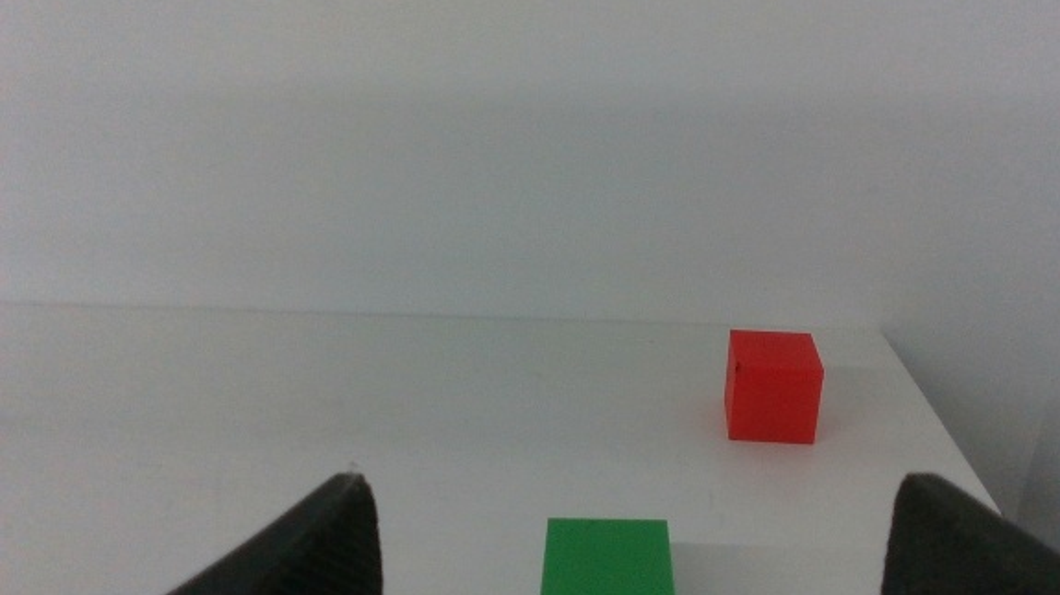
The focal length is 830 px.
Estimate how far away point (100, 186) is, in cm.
61.4
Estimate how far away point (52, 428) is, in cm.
47.0
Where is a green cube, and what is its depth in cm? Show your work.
Location: (607, 577)
Edge pixels: (542, 582), (673, 582)
Size in pixels = 673 - 542 = 131 px
Physical size ≈ 4.9 cm
Distance = focal length * physical size / size in pixels = 830 * 4.9 / 131 = 31.0 cm
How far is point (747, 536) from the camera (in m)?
0.415
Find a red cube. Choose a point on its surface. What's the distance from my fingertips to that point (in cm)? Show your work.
Where the fingertips would meet: pixel (637, 535), depth ≈ 11.9 cm
Red cube: pixel (773, 387), depth ≈ 48.3 cm
Ahead = object depth - fingertip depth = 48.3 - 11.9 = 36.4 cm
Right of the fingertips ≈ 9.9 cm
Down from the fingertips ≈ 1.1 cm
Straight-line distance = sqrt(ahead^2 + right^2 + down^2) = sqrt(36.4^2 + 9.9^2 + 1.1^2) = 37.7 cm
